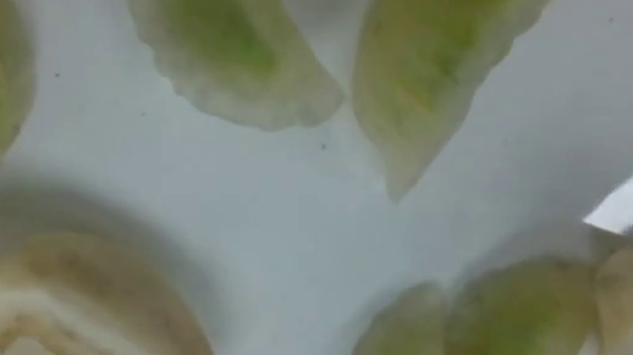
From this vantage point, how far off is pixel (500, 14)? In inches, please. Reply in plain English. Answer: Pixel (500, 14) is at a depth of 7.9 in.
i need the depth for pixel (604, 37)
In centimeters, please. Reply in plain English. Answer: The camera is separated from pixel (604, 37) by 23.7 cm.
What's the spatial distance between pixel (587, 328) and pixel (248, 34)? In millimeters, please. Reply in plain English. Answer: Pixel (587, 328) and pixel (248, 34) are 97 mm apart.
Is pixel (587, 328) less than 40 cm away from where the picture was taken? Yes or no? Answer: yes
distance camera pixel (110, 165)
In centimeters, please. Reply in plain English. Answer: Relative to the camera, pixel (110, 165) sits at a depth of 20.6 cm.
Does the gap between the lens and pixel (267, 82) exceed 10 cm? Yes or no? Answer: yes
